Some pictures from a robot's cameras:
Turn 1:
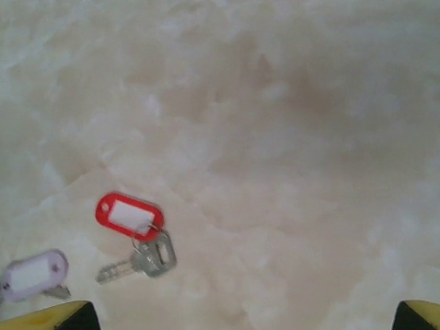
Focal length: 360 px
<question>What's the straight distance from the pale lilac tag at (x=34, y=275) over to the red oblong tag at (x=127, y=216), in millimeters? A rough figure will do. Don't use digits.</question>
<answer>seventy-seven millimetres</answer>
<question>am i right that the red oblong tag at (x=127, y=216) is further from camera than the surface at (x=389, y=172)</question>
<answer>yes</answer>
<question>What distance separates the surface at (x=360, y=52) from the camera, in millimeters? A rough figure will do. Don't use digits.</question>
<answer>two hundred five millimetres</answer>
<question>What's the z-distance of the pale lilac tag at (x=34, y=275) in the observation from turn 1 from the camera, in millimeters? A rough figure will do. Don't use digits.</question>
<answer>two hundred forty-one millimetres</answer>
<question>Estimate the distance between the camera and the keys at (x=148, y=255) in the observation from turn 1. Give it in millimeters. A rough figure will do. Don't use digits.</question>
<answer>two hundred seventeen millimetres</answer>
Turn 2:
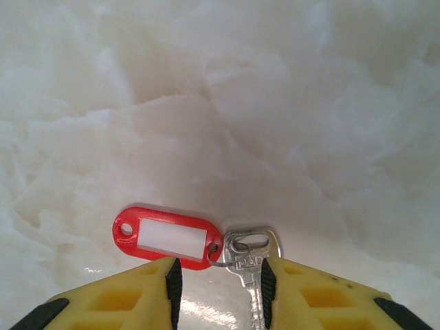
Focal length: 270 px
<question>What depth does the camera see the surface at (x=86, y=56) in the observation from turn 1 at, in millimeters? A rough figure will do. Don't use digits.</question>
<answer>two hundred seventy millimetres</answer>
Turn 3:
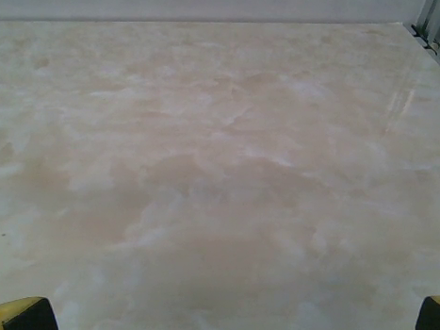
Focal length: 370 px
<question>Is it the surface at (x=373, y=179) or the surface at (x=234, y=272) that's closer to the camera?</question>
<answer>the surface at (x=234, y=272)</answer>
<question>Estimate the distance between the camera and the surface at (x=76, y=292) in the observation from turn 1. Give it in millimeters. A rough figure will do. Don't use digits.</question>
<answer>two hundred twenty-eight millimetres</answer>
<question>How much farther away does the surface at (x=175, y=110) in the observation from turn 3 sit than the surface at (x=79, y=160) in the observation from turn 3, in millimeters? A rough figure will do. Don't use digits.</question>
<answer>forty-one millimetres</answer>
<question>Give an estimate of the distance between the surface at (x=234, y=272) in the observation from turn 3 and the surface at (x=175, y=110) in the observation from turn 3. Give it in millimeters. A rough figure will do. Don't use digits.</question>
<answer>one hundred forty-four millimetres</answer>
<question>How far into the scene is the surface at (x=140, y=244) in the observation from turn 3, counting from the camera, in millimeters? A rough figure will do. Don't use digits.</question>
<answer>two hundred two millimetres</answer>
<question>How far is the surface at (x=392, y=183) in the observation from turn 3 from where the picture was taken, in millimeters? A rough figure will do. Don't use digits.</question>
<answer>two hundred thirty-nine millimetres</answer>
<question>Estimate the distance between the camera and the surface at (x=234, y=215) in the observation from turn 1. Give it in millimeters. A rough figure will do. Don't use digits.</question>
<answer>two hundred seven millimetres</answer>
